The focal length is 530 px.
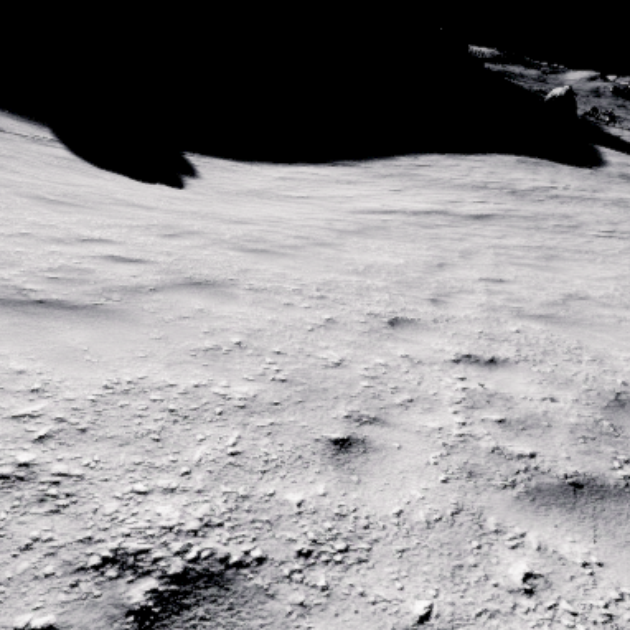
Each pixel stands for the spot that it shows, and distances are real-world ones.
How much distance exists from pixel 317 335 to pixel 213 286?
5.01ft

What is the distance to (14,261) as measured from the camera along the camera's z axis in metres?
5.22

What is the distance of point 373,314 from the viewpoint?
585cm

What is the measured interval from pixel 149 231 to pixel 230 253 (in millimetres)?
1487

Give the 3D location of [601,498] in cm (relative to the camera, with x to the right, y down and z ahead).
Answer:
(161, 104, 307)

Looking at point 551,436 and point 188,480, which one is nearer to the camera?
point 188,480

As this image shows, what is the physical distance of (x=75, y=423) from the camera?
110 inches

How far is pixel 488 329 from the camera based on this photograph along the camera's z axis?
6083 mm

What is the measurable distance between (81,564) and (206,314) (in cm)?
301

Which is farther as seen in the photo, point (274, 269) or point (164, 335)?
point (274, 269)

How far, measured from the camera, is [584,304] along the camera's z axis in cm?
786

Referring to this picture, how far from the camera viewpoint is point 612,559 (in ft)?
8.55

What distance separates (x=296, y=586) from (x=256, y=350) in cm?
230

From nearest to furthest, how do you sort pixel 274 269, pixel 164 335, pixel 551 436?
pixel 551 436, pixel 164 335, pixel 274 269

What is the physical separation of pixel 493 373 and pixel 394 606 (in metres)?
2.95

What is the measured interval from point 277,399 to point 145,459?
3.54 feet

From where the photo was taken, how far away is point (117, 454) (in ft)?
8.54

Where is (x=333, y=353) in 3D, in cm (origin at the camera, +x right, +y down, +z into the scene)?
(15, 33, 449)

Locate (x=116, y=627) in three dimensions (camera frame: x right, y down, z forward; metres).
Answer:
(-0.67, 1.05, 1.77)

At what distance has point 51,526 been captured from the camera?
2.08 meters

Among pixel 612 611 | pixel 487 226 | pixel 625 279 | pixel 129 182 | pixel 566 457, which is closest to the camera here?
pixel 612 611

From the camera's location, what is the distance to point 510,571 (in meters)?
2.40

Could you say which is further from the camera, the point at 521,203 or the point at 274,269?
the point at 521,203
